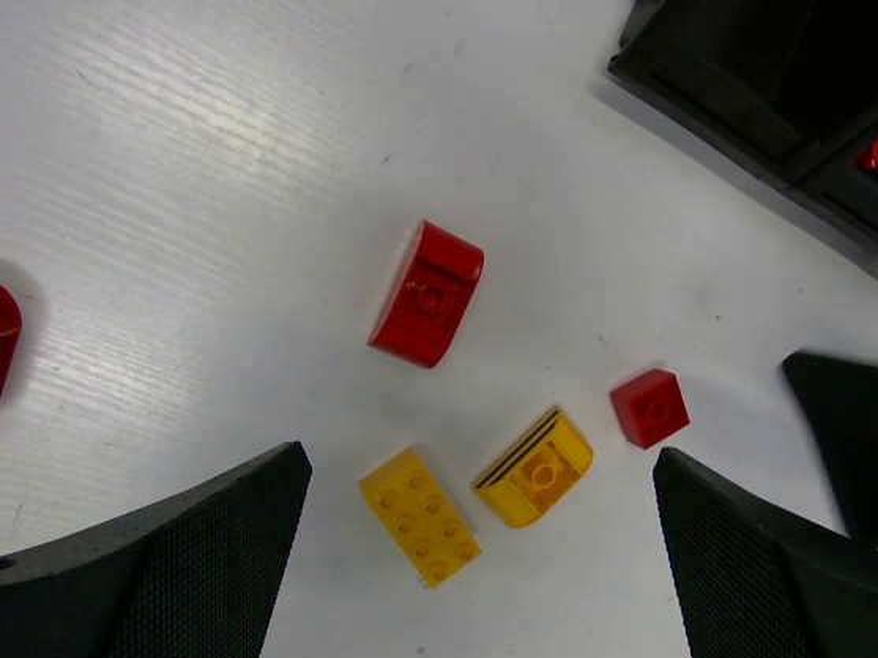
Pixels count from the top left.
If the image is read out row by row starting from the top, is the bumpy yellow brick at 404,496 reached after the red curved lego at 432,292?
yes
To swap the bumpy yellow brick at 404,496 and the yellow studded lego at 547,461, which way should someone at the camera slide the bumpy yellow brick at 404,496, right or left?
right
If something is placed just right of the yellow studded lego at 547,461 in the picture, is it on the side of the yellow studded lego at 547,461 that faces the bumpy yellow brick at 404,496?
no
